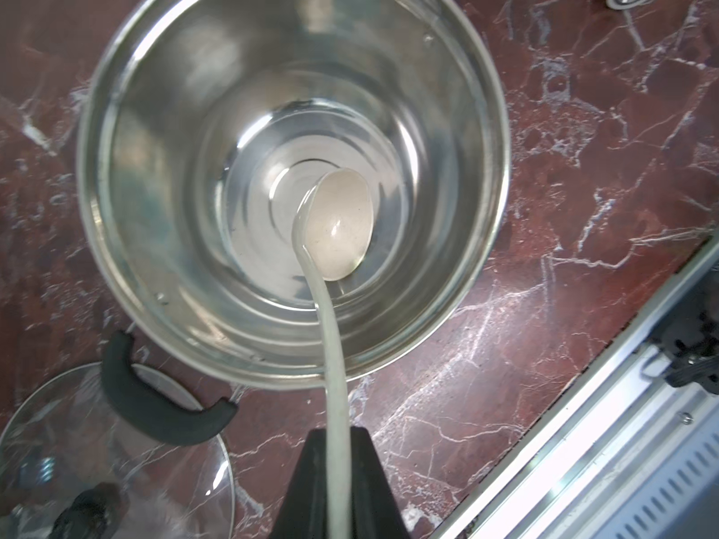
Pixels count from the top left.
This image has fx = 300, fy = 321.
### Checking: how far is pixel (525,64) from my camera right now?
31.0 cm

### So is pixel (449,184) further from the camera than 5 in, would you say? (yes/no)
yes

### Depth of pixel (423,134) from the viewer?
25.2 cm

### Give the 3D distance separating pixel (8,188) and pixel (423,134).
41.7 cm

